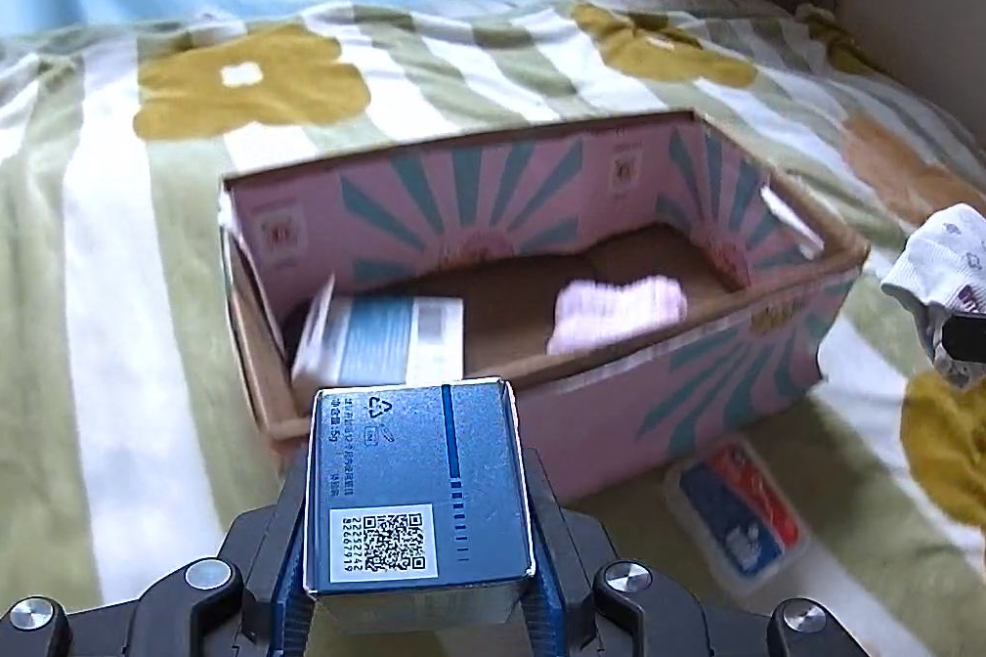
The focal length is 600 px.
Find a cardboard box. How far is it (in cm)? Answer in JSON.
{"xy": [486, 218], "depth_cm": 36.9}
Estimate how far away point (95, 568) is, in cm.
23.6
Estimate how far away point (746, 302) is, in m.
0.23
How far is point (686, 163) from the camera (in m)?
0.39
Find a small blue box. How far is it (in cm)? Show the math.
Pixel: (415, 497)
Opposite edges: (306, 513), (527, 500)
Apparent size = √((527 − 306)² + (513 − 500)²) = 221 px
Physical size ≈ 3.4 cm
Distance from the camera = focal length × physical size / apparent size = 600 × 3.4 / 221 = 9.2 cm
